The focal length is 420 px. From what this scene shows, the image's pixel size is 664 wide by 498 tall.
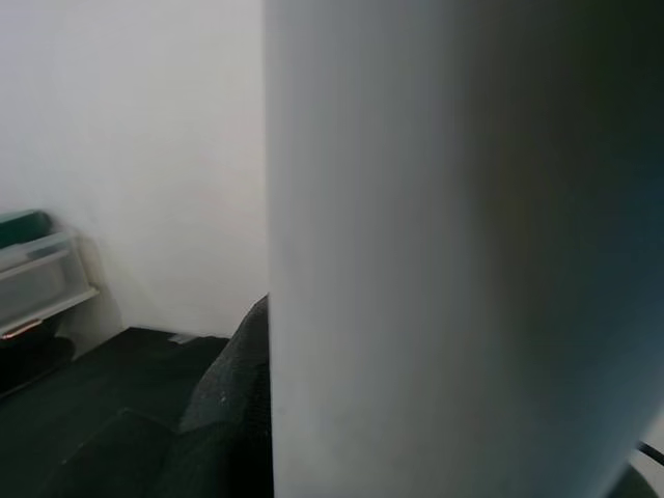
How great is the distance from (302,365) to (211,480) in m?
0.040

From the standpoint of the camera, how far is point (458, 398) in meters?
0.086

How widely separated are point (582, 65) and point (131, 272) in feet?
2.828

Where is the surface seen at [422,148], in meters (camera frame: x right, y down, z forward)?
(0.027, -0.031, 0.131)

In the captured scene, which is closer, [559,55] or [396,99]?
[559,55]

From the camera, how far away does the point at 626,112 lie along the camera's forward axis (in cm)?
10.8

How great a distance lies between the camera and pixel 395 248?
0.122 metres

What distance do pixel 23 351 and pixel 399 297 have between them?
95.0cm

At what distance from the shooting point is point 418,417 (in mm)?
83

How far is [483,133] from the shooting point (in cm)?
11.4

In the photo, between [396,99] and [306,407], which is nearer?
[306,407]

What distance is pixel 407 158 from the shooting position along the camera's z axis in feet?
0.442

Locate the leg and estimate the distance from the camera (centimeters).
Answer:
[457,249], 10.9 centimeters

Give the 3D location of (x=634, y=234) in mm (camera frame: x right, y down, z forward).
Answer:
(79, -4, 110)

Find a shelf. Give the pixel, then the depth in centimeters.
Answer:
(36, 280), 79.3 centimeters

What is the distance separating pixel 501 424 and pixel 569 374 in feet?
0.078

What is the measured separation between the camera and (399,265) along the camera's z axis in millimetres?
118

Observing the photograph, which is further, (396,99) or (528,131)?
(396,99)

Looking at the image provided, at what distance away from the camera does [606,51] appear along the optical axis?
107 millimetres
